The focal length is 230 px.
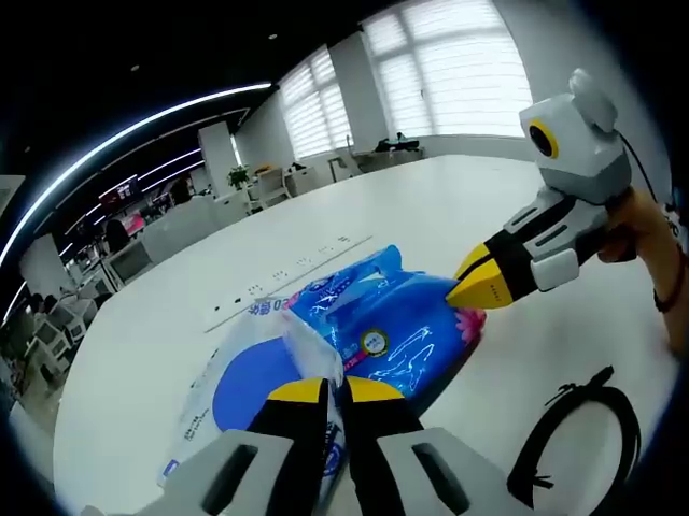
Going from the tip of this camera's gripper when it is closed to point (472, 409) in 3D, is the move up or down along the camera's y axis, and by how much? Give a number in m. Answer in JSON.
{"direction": "down", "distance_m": 0.038}

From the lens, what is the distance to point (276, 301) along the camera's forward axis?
0.226 m

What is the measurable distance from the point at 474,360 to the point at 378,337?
0.084m

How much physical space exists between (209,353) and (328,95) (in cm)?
382.9

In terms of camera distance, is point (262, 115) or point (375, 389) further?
point (262, 115)

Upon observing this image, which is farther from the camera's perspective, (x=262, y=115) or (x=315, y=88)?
(x=262, y=115)

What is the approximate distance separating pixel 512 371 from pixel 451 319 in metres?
0.068

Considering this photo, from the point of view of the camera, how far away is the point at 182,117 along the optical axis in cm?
311.7

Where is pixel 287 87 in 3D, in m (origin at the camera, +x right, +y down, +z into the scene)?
(-1.053, -3.655, 3.302)

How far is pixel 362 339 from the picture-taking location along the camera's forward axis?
0.422 ft

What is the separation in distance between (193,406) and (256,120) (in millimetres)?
6444

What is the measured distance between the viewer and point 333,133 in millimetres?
3143

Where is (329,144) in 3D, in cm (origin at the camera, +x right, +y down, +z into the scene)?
(-18.9, -211.0, 333.0)

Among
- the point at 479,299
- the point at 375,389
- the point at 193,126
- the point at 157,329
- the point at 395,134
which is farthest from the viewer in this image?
the point at 193,126

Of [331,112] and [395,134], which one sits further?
[331,112]

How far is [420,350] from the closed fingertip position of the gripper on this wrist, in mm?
50

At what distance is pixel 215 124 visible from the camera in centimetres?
440.2

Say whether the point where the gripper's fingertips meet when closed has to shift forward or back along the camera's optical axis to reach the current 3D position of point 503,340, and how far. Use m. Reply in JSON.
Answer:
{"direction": "forward", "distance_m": 0.023}

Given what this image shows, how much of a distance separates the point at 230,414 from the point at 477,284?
0.618ft

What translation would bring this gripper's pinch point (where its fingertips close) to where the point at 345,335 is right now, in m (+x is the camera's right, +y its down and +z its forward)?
(0.005, -0.014, 0.004)

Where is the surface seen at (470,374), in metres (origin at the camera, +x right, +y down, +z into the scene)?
(0.094, 0.073, 0.134)

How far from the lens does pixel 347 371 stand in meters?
0.120

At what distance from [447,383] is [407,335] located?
0.052 meters

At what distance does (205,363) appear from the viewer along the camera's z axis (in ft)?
0.645

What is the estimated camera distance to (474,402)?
0.115 meters

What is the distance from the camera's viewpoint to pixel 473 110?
4.731 feet

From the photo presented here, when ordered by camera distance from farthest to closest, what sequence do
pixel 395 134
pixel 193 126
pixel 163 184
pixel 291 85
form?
pixel 163 184 → pixel 193 126 → pixel 291 85 → pixel 395 134
